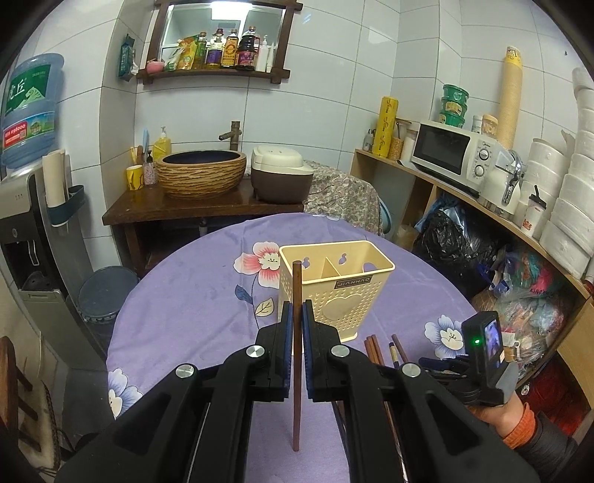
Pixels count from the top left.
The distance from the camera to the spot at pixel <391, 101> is 976 mm.
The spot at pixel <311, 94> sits 1043 mm from the camera.
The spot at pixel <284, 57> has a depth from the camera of 853 mm.
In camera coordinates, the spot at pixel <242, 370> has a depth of 67 mm.
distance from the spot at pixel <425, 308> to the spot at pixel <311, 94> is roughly 1170 mm
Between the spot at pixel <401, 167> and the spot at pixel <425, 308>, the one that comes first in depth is the spot at pixel <425, 308>.
